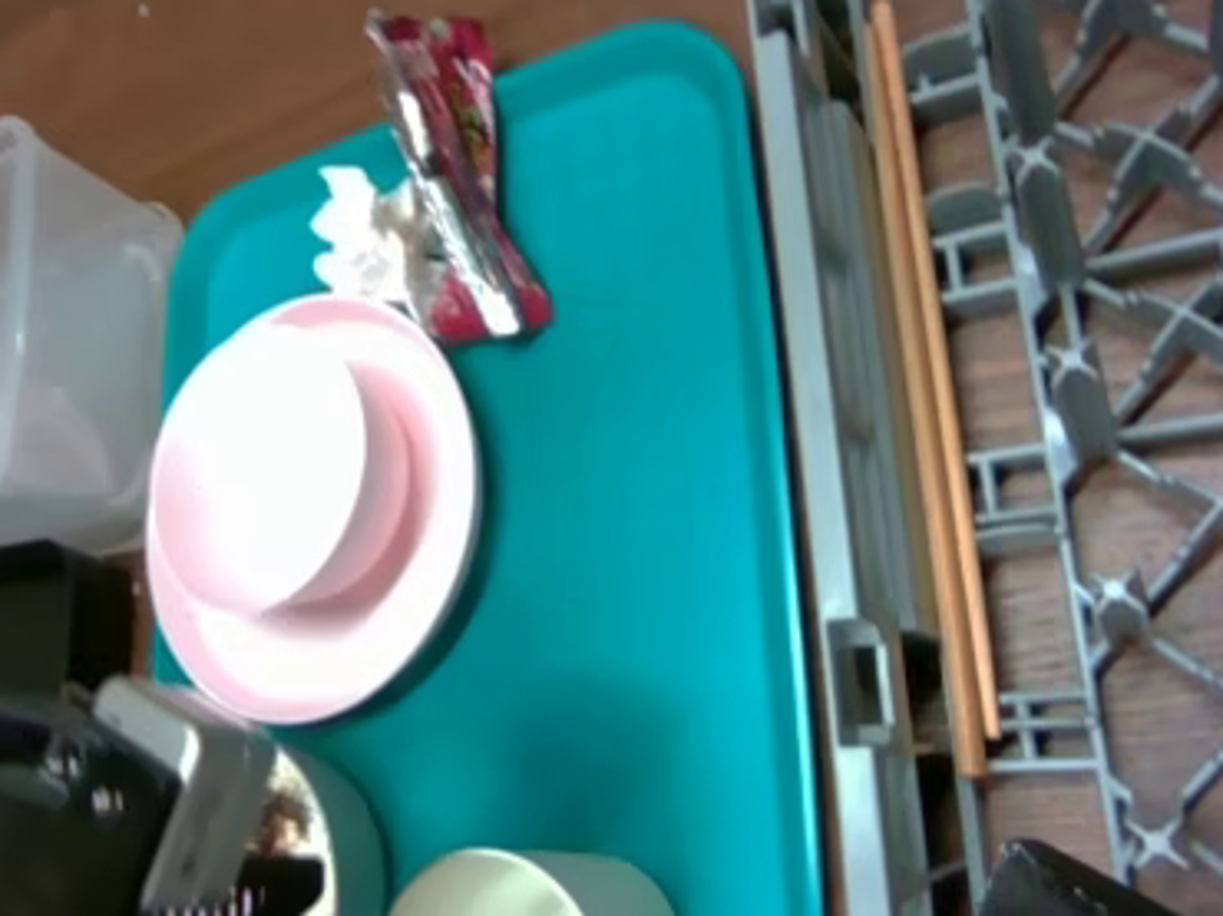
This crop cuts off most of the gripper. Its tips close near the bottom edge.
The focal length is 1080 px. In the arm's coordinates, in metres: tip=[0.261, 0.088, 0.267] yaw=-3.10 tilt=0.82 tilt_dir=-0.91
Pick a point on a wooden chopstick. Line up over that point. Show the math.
Wooden chopstick: at (930, 395)
Going straight down, the gripper lands at: (883, 799)
Gap right in the image: about 0.008 m
Gap up in the image: about 0.113 m
Image right, in the arm's axes = (cos(yaw), sin(yaw)) = (cos(-3.10), sin(-3.10)) = (-0.999, -0.042)
Image up, in the arm's axes = (-sin(yaw), cos(yaw)) = (0.042, -0.999)
Move = gap right * image right + gap up * image up = 0.008 * (-0.999, -0.042) + 0.113 * (0.042, -0.999) = (-0.003, -0.113) m
New position = tip + move = (0.261, 0.088) + (-0.003, -0.113) = (0.258, -0.025) m
Length of the move = sqrt((-0.003)^2 + (-0.113)^2) = 0.113 m
Already lined up (within 0.02 m)? 0.113 >= 0.02, so no
